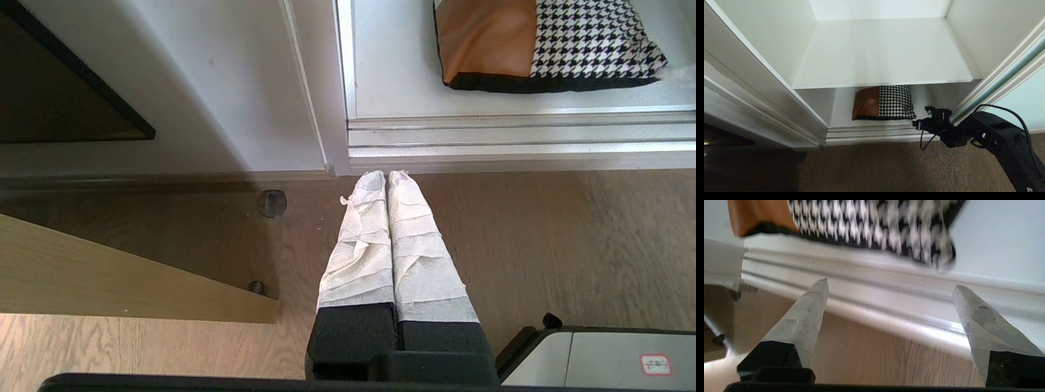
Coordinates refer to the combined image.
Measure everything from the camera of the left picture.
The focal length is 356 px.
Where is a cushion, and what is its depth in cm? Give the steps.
Pixel: (543, 43)
Opposite edges: (437, 46), (658, 46)
Size in the image = 658 - 437 = 221 px
Actual size ~ 39.6 cm
Depth = focal length * actual size / size in the image = 356 * 39.6 / 221 = 63.8 cm
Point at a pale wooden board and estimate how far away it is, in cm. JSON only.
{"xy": [108, 283], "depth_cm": 23.6}
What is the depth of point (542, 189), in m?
0.77
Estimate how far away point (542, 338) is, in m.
0.45
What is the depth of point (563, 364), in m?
0.44
